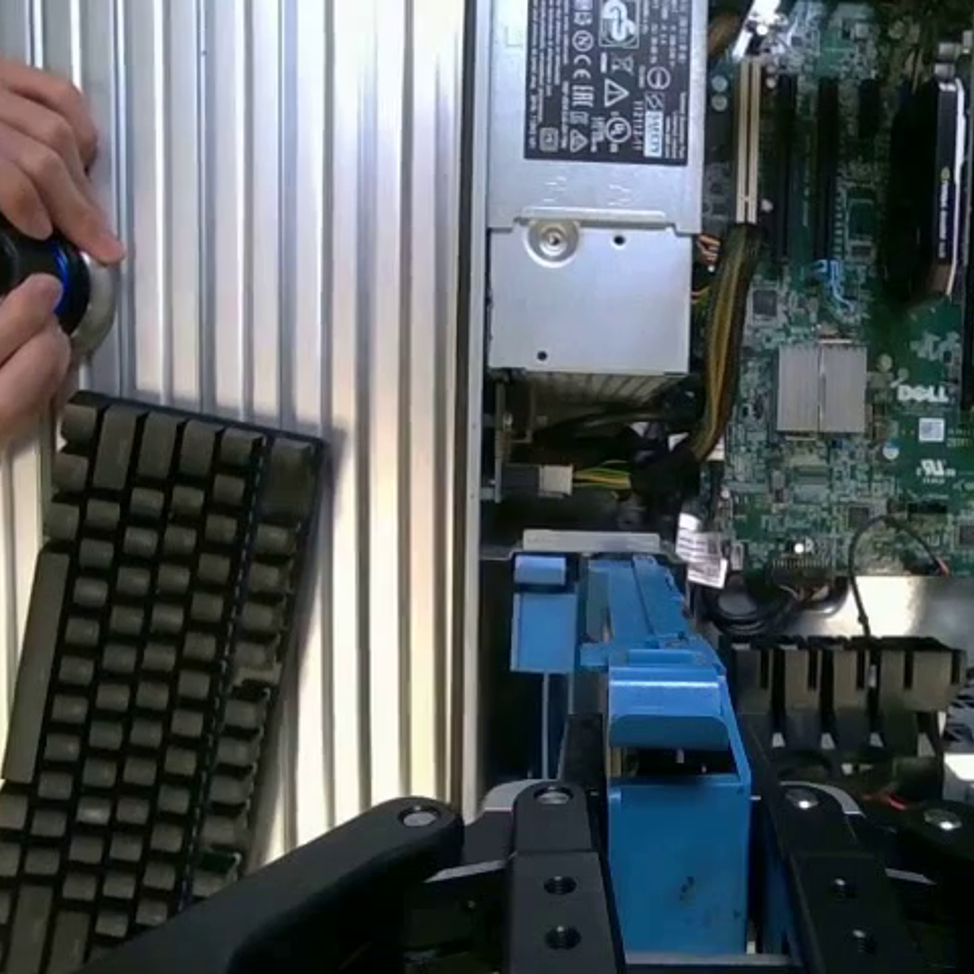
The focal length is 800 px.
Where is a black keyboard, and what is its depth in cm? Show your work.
Location: (181, 512)
Edge pixels: (17, 680), (267, 725)
Size in pixels = √((267 - 17)² + (725 - 680)²) = 254 px
Physical size ≈ 12.1 cm
Depth = focal length · physical size / size in pixels = 800 · 12.1 / 254 = 38.1 cm
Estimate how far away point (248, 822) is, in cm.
40.2
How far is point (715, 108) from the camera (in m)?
0.39
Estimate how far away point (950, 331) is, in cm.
40.4
